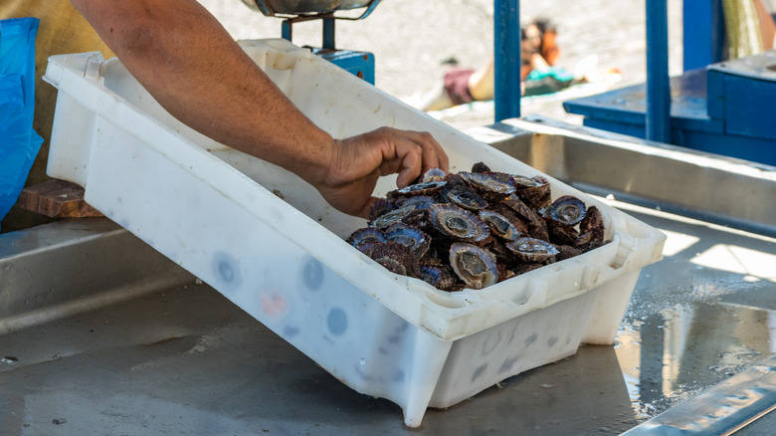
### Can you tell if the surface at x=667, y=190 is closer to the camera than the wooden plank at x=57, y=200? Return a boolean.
false

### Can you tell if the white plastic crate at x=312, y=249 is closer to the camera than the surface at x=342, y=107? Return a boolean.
true

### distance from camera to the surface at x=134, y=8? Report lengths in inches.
57.9 in

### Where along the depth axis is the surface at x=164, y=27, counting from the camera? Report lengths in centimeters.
147.7 cm

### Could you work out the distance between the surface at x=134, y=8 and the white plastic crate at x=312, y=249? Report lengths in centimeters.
33.5 cm

